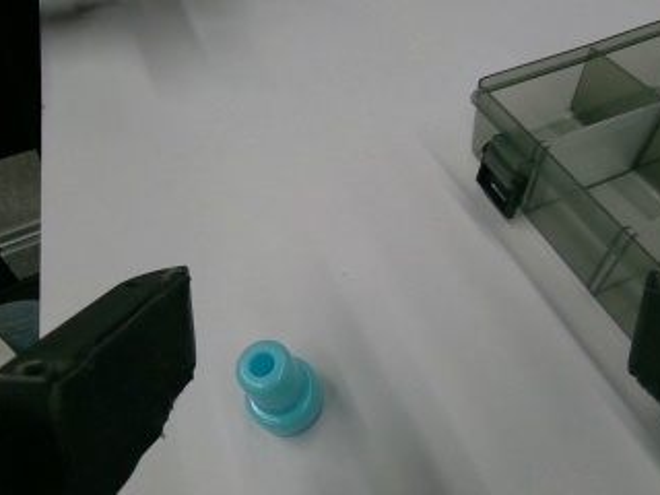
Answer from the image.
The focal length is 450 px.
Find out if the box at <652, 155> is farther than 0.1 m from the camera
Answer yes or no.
Yes
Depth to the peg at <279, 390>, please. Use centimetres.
13.7 cm
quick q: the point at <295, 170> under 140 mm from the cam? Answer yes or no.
No
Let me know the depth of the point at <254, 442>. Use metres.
0.163 m
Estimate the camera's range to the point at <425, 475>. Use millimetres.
146 mm
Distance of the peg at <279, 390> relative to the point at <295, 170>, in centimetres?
13.5 cm
